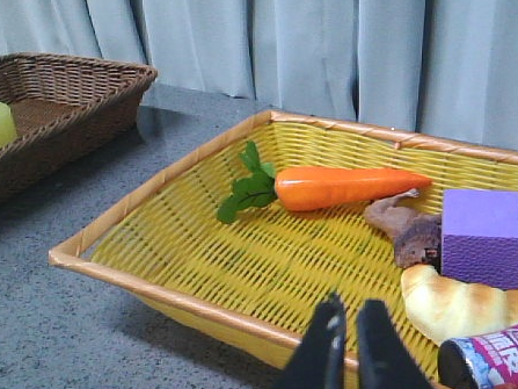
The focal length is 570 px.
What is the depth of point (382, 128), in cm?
55.1
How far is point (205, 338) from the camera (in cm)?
40.0
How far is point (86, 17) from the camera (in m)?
0.856
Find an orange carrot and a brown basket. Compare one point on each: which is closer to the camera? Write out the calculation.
Orange carrot: at (306, 187), depth: about 50.7 cm
Brown basket: at (87, 91), depth: about 73.5 cm
Depths: 50.7 < 73.5
Answer: orange carrot
